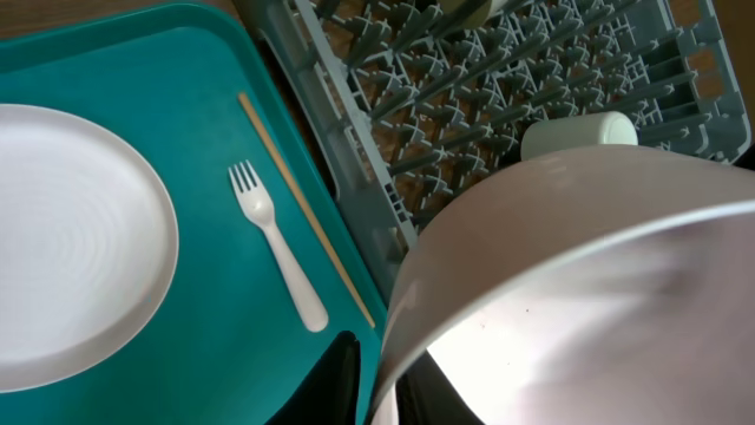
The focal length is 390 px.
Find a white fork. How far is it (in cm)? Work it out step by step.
Location: (253, 195)
Edges: (236, 164), (319, 329)
Size in pixels = √((319 − 236)² + (329 − 164)²) = 185 px
Physical size ≈ 16.0 cm
Depth = focal length × physical size ÷ size in pixels = 390 × 16.0 ÷ 185 = 33.7 cm
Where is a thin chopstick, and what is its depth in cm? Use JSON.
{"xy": [248, 106], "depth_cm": 32.5}
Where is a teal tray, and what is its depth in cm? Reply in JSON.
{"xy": [145, 70], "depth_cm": 30.0}
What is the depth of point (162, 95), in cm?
30.4
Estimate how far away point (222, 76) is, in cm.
32.2
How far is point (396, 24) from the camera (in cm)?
37.9
